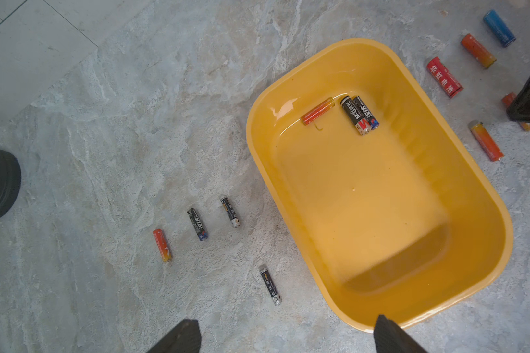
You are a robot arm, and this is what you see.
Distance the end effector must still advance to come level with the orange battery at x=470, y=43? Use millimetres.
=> 236 millimetres.
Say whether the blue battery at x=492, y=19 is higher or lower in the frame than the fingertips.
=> Higher.
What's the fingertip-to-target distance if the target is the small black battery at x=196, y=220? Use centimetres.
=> 22.2 centimetres.
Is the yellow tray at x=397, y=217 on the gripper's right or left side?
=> Right.
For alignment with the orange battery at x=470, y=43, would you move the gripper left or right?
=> Right.
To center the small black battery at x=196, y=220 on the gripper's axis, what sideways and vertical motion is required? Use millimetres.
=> 119 millimetres to the left / 59 millimetres down.
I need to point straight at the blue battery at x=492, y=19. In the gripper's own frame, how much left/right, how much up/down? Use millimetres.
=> 232 millimetres to the right / 150 millimetres up.
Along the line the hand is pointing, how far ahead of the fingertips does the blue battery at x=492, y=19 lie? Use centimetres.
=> 24.8 centimetres.
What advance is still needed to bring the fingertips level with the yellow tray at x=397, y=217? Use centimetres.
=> 14.8 centimetres.
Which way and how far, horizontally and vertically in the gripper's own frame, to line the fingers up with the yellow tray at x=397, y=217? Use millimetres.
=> 121 millimetres to the right / 38 millimetres down.
